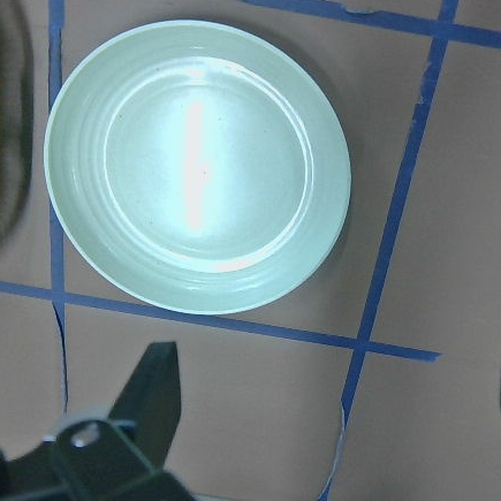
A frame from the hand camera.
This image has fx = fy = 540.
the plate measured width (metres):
0.198
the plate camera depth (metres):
0.366
